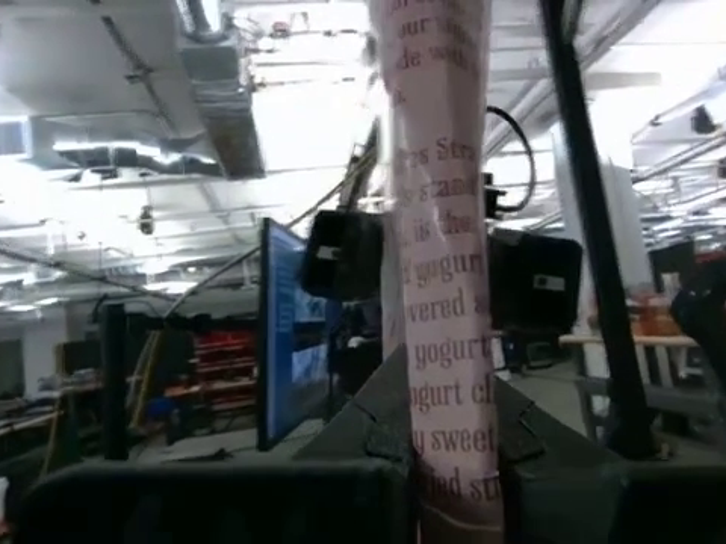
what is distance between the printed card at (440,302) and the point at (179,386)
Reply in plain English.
The 3D distance between the printed card at (440,302) and the point at (179,386) comes to 6.84 metres.
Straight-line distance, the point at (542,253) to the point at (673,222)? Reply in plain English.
A string stretched from the point at (542,253) to the point at (673,222) would measure 5.17 metres.
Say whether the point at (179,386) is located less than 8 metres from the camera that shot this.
Yes.
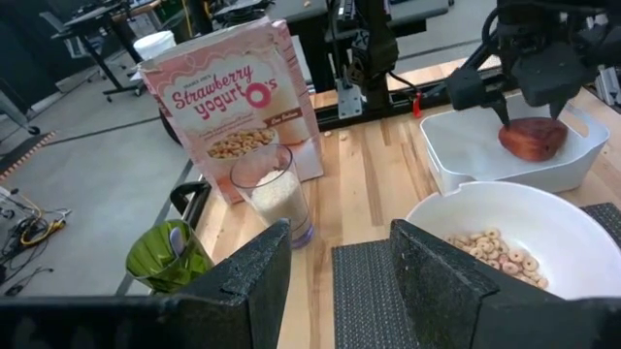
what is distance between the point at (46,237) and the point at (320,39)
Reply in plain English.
The 3D distance between the point at (46,237) and the point at (320,39) comes to 2.52 metres.
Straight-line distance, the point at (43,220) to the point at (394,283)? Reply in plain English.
A string stretched from the point at (43,220) to the point at (394,283) would measure 2.98 metres.
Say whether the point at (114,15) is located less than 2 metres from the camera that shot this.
No.
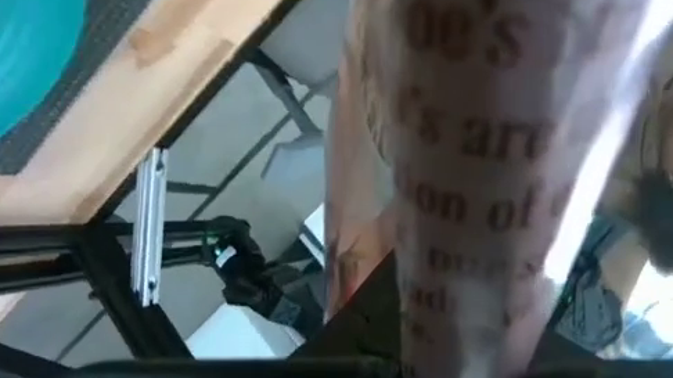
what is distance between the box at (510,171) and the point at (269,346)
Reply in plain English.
The 3D distance between the box at (510,171) and the point at (269,346) comes to 4.03 metres.
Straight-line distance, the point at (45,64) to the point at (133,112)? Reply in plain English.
A string stretched from the point at (45,64) to the point at (133,112) would measure 0.13 metres.
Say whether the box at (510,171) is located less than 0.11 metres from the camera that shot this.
Yes.
